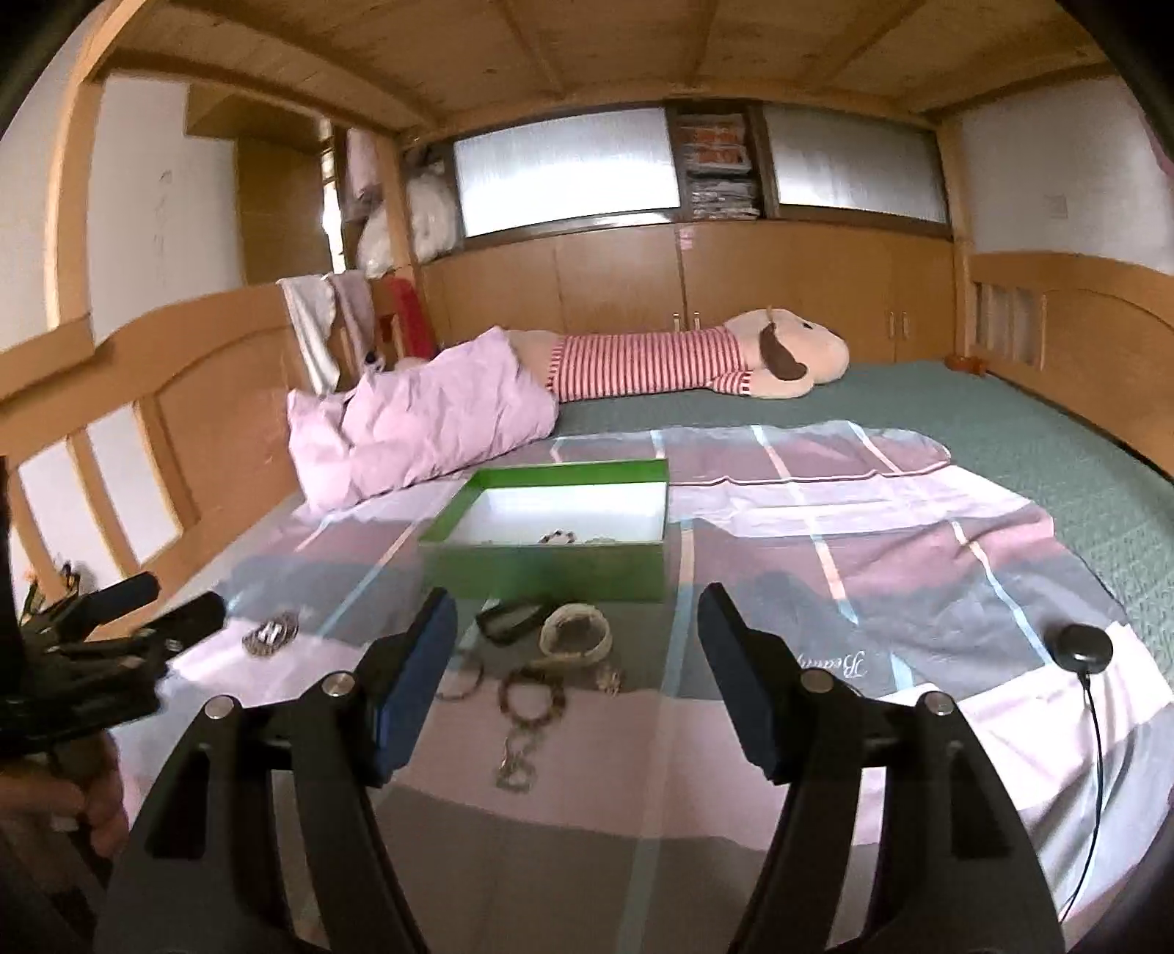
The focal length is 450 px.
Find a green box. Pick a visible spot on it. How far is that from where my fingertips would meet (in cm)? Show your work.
Where the fingertips would meet: pixel (584, 601), depth ≈ 12.9 cm
Green box: pixel (613, 505), depth ≈ 61.8 cm
Forward = object depth − fingertip depth = 61.8 − 12.9 = 48.9 cm
Right of the fingertips ≈ 4.4 cm
Down from the fingertips ≈ 0.2 cm
Total distance = √(forward² + right² + down²) = √(48.9² + 4.4² + 0.2²) = 49.1 cm
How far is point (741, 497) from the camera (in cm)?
61.5
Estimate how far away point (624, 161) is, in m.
1.183
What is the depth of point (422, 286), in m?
1.332
